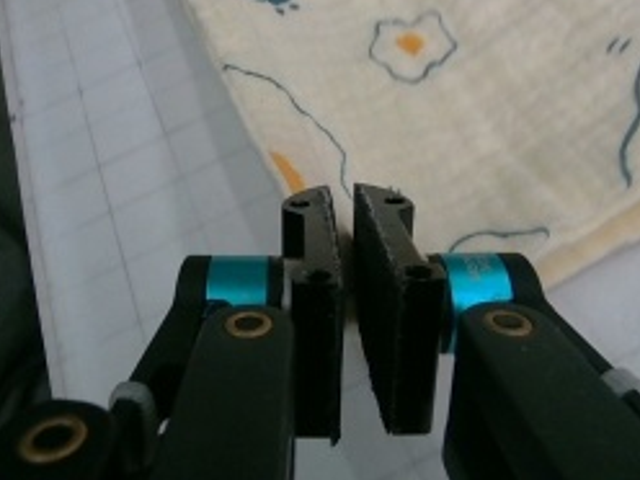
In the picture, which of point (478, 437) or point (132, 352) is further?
point (132, 352)

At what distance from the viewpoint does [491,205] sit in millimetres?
145

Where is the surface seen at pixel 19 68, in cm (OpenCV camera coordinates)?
(-11.7, -6.7, 20.7)

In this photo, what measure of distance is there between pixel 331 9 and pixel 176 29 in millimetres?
58

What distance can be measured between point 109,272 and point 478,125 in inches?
4.36

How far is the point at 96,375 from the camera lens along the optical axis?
0.458ft

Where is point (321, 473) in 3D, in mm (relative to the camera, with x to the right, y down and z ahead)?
(0, 49, 121)

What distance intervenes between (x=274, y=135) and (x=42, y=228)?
0.251 ft

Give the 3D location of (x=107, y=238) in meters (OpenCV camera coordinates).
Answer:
(-0.062, 0.000, 0.160)

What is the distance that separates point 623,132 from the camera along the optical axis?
149 millimetres

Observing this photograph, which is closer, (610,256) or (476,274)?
(476,274)

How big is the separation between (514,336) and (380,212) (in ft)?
0.114

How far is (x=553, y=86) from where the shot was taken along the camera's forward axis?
6.27 inches

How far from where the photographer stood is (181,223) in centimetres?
15.8

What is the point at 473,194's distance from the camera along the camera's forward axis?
14.7 centimetres

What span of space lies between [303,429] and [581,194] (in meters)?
0.098

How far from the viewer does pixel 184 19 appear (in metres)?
0.204

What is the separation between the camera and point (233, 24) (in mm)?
190

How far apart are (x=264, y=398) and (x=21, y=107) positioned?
0.607 ft

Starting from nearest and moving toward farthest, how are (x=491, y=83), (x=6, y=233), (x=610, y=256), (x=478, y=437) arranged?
(x=478, y=437), (x=610, y=256), (x=491, y=83), (x=6, y=233)

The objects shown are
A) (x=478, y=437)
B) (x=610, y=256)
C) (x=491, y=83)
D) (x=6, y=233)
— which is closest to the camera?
(x=478, y=437)

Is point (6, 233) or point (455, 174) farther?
point (6, 233)

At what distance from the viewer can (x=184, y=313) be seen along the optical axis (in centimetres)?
7.9
